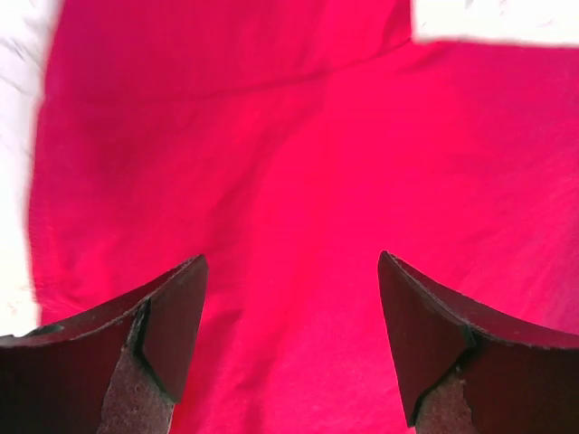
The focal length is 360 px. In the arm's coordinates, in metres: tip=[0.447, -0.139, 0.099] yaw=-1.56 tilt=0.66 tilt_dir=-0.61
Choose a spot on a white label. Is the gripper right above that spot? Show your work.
White label: pixel (511, 22)
Where the gripper would land: (234, 202)
Gap right in the image: about 0.227 m
Gap up in the image: about 0.115 m
Image right, in the arm's axes = (cos(yaw), sin(yaw)) = (cos(-1.56), sin(-1.56)) = (0.011, -1.000)
Image up, in the arm's axes = (-sin(yaw), cos(yaw)) = (1.000, 0.011)
Move = gap right * image right + gap up * image up = 0.227 * (0.011, -1.000) + 0.115 * (1.000, 0.011) = (0.117, -0.226) m
New position = tip + move = (0.447, -0.139) + (0.117, -0.226) = (0.564, -0.365) m
Length of the move = sqrt(0.117^2 + (-0.226)^2) = 0.254 m
Lined up (within 0.02 m)? 0.254 >= 0.02, so no
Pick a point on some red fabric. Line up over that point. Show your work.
Red fabric: pixel (282, 139)
Where the gripper would land: (234, 202)
Gap right in the image: about 0.033 m
Gap up in the image: about 0.038 m
Image right, in the arm's axes = (cos(yaw), sin(yaw)) = (cos(-1.56), sin(-1.56)) = (0.011, -1.000)
Image up, in the arm's axes = (-sin(yaw), cos(yaw)) = (1.000, 0.011)
Move = gap right * image right + gap up * image up = 0.033 * (0.011, -1.000) + 0.038 * (1.000, 0.011) = (0.038, -0.033) m
New position = tip + move = (0.447, -0.139) + (0.038, -0.033) = (0.485, -0.172) m
Length of the move = sqrt(0.038^2 + (-0.033)^2) = 0.050 m
Lined up already (within 0.02 m)? 0.050 >= 0.02, so no
